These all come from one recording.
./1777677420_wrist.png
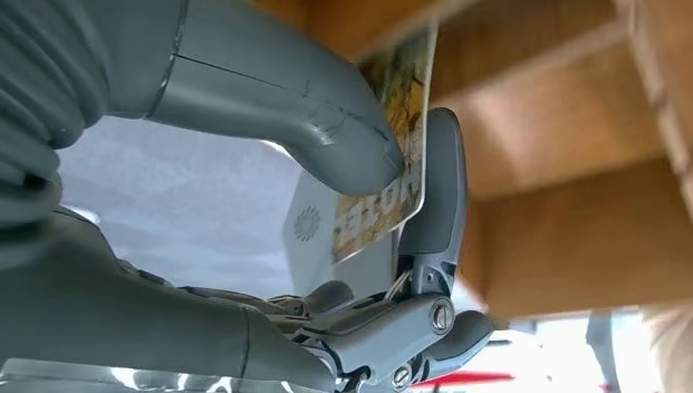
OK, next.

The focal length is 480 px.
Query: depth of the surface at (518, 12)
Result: approximately 14.7 centimetres
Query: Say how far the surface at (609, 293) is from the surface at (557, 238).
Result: approximately 3.5 centimetres
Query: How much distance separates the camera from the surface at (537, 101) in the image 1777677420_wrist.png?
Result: approximately 20.1 centimetres
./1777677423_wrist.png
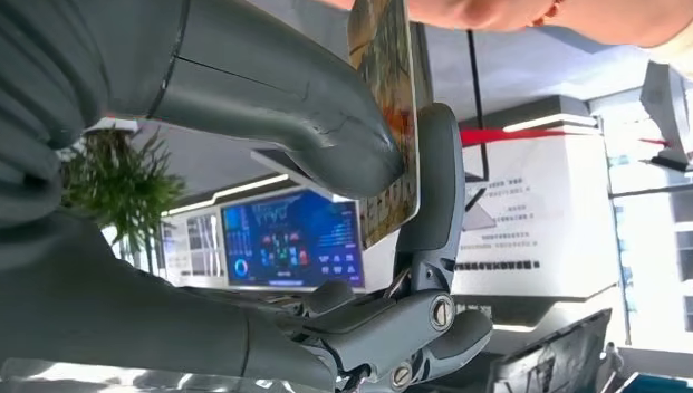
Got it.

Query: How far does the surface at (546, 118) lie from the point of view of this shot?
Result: approximately 544.4 centimetres
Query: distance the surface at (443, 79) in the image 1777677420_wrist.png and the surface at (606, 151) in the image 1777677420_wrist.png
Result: approximately 9.9 centimetres
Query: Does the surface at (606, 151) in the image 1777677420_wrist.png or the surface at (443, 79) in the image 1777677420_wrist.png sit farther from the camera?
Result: the surface at (606, 151) in the image 1777677420_wrist.png
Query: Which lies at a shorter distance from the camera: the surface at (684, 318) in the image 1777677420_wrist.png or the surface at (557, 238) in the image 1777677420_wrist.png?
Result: the surface at (557, 238) in the image 1777677420_wrist.png
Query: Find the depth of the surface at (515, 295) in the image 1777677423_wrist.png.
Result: approximately 552.3 centimetres
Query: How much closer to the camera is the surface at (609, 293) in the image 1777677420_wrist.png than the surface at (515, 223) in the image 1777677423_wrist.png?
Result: 538.9 centimetres
